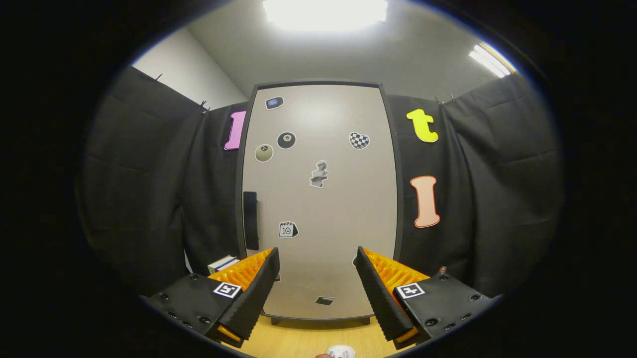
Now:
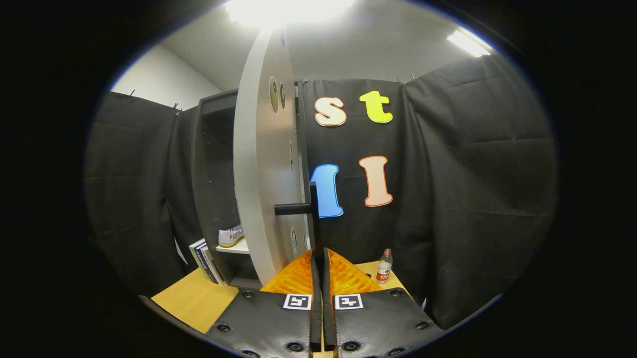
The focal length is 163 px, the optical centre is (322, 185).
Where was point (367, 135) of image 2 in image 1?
[415, 154]
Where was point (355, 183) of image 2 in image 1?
[406, 203]
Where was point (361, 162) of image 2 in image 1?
[412, 182]
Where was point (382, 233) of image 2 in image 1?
[427, 254]
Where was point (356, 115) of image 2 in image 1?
[404, 133]
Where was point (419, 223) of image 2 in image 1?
[460, 242]
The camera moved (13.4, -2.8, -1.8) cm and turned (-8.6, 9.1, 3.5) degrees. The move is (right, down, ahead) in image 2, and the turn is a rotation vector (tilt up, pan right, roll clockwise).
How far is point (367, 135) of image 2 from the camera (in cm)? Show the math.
Match in image 1: (415, 154)
Lens distortion: too large to triangulate
Depth ≈ 83.5 cm
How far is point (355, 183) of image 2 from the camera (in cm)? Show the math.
Match in image 1: (406, 203)
Lens distortion: too large to triangulate
Depth ≈ 83.1 cm
